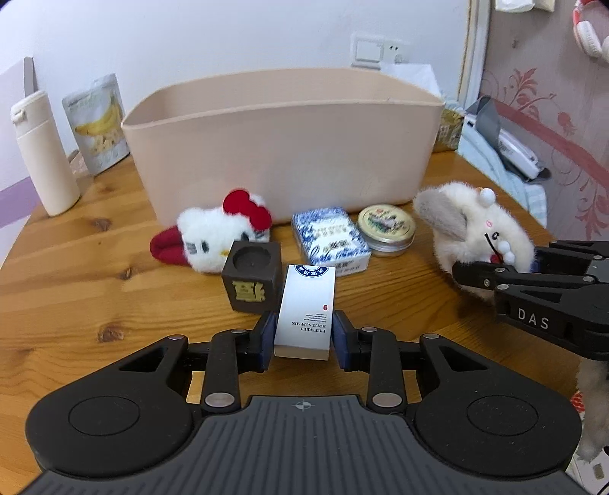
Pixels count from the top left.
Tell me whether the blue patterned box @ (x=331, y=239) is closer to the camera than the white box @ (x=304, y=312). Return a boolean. false
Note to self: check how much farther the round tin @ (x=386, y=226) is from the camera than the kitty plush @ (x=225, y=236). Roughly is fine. 38 mm
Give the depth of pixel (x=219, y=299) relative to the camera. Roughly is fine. 204 mm
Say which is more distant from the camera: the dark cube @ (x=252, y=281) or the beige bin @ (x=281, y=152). the beige bin
